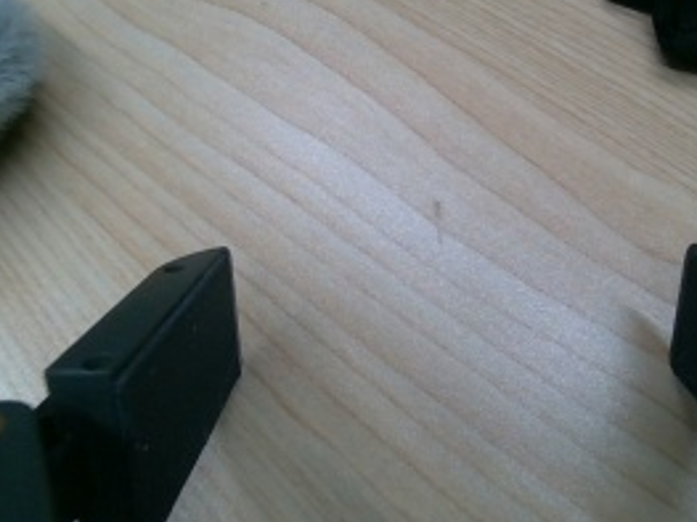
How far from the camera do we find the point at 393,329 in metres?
0.106

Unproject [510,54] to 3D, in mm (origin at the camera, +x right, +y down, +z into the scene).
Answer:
(39, -50, 135)

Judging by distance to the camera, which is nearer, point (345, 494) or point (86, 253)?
point (345, 494)

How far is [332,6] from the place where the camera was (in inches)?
5.79

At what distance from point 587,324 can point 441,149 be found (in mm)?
48

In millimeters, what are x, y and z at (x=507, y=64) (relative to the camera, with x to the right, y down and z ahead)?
(38, -47, 133)

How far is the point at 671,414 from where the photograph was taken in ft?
0.309

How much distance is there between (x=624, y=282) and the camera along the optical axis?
0.347ft

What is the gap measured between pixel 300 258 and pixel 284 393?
0.026 meters

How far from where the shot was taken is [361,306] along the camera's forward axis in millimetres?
109

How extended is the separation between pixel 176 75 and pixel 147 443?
0.329ft

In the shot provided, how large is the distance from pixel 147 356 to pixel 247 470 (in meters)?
0.041

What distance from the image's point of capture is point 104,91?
0.140 meters

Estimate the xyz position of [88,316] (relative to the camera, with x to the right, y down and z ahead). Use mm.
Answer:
(-48, 10, 113)

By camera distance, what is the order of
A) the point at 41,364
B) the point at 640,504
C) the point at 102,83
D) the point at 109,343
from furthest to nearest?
the point at 102,83 > the point at 41,364 > the point at 640,504 > the point at 109,343

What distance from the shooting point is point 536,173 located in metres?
0.119

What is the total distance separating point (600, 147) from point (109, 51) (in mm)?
119

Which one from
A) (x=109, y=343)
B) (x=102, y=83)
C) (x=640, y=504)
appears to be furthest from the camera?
(x=102, y=83)

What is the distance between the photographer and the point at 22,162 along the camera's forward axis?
13.1 centimetres

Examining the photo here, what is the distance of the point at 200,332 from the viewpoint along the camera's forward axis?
7.8 cm

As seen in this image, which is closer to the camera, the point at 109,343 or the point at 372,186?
the point at 109,343

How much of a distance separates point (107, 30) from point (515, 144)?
0.106m

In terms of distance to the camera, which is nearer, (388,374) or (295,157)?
(388,374)
